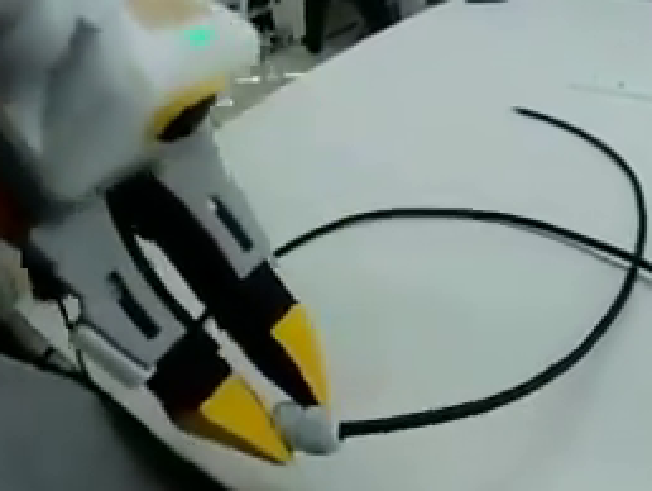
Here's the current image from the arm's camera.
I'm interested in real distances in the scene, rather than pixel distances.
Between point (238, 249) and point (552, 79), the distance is 54.4 centimetres.
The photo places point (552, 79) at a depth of 60.6 centimetres.
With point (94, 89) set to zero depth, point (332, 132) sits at 51.5 centimetres.
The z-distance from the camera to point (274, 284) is 21.6 centimetres.
